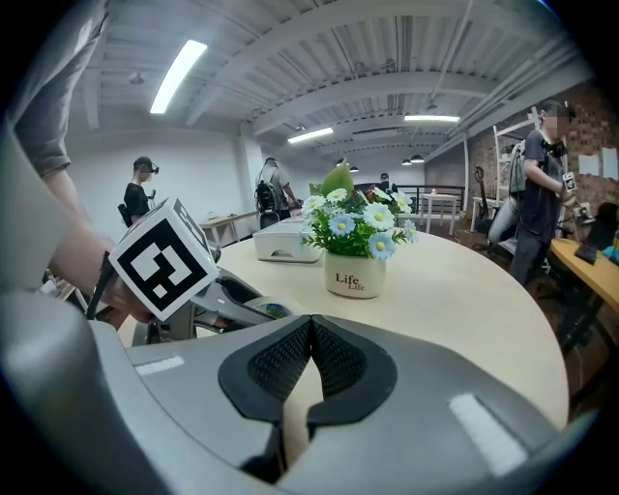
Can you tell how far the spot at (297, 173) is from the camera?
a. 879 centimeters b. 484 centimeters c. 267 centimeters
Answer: b
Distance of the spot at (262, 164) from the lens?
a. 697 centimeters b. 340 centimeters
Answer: b
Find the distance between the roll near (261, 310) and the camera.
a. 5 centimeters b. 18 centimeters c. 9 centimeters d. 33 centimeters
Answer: b
